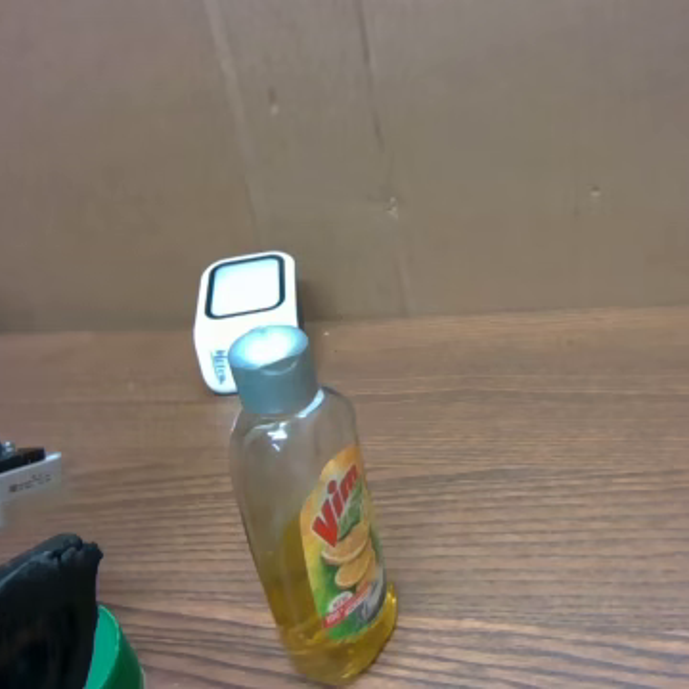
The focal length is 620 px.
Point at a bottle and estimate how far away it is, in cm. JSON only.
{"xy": [295, 452], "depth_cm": 24.0}
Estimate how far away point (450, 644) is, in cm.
29.4
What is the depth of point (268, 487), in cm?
24.1
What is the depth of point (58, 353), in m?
0.69
